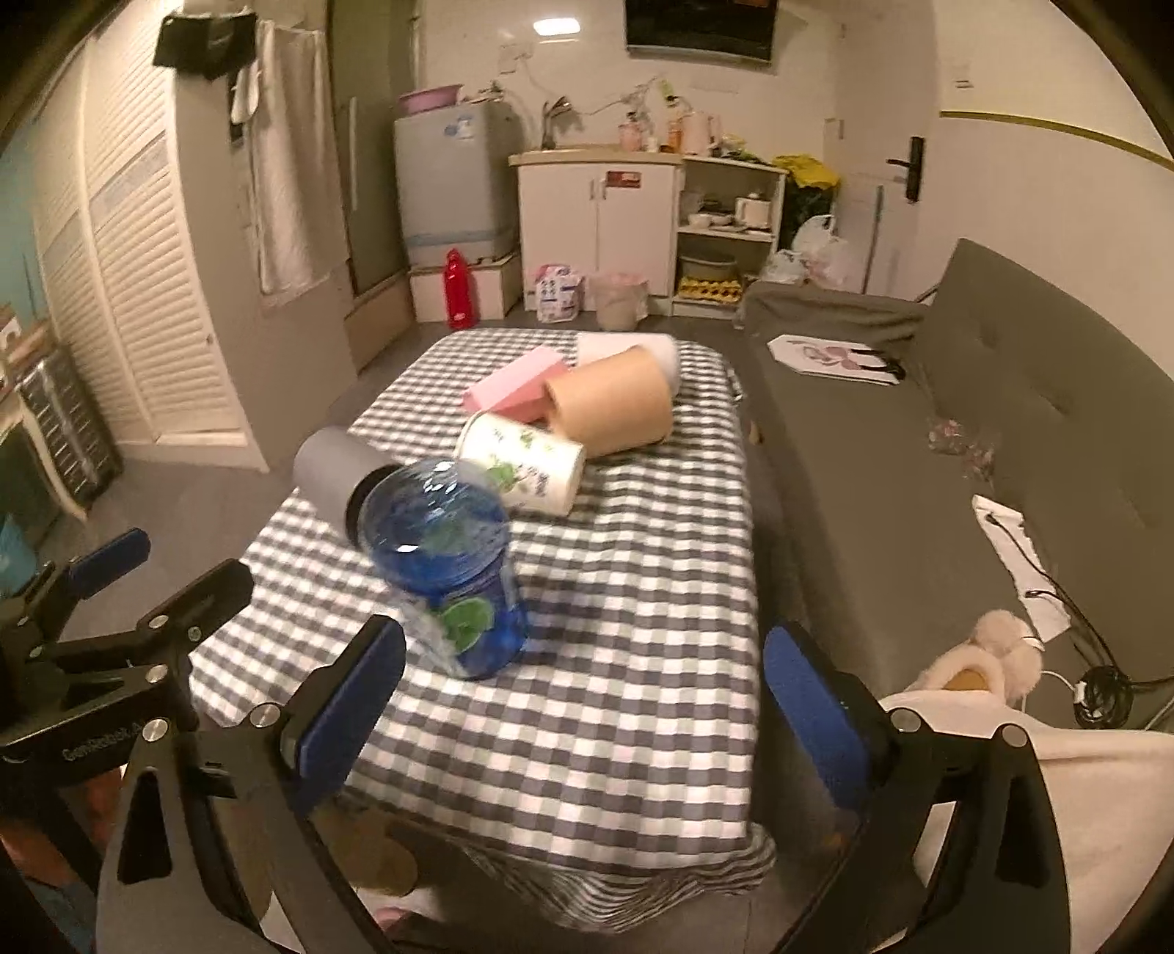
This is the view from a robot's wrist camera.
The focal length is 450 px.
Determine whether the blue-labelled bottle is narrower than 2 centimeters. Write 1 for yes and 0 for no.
0
